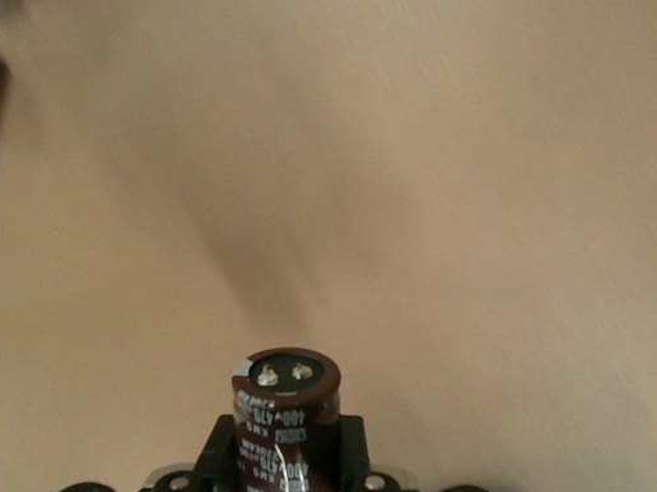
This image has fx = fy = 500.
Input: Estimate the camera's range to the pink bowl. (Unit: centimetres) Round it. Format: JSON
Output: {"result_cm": null}
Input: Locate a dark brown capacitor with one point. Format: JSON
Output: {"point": [284, 428]}
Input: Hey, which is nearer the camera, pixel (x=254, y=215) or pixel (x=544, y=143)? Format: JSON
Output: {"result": "pixel (x=544, y=143)"}
